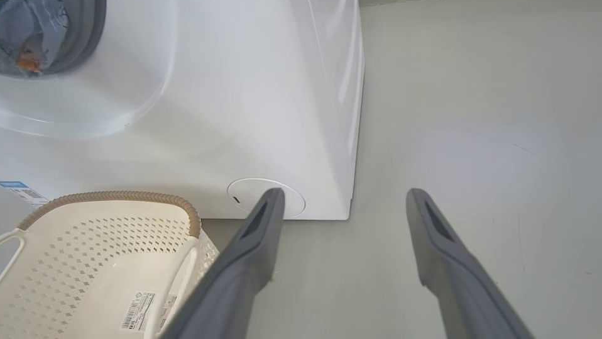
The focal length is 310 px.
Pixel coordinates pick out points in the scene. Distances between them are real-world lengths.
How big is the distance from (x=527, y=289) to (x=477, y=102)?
33.7 centimetres

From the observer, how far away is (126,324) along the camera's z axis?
455 millimetres

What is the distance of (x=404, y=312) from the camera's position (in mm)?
367

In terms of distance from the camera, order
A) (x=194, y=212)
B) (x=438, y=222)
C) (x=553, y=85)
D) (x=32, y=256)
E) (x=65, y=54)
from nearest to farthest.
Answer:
1. (x=438, y=222)
2. (x=65, y=54)
3. (x=194, y=212)
4. (x=32, y=256)
5. (x=553, y=85)

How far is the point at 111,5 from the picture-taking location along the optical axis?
253mm

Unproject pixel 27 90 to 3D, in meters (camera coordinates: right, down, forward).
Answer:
(-0.300, -0.087, 0.355)

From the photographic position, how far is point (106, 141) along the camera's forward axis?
1.239 feet

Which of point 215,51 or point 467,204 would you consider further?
point 467,204

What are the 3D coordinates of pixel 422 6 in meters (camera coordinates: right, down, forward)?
(0.343, -0.461, 0.813)

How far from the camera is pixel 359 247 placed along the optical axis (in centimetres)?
43.1

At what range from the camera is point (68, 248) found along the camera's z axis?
1.571 feet

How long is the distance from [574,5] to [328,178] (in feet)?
2.739

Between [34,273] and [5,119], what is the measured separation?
0.206m

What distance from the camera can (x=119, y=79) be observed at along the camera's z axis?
316 millimetres

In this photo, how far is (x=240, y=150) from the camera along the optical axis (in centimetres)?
34.8

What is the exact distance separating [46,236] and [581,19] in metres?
1.111

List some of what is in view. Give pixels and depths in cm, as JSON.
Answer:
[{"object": "blue label sticker", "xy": [12, 185], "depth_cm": 52.8}]

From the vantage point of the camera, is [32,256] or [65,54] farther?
[32,256]
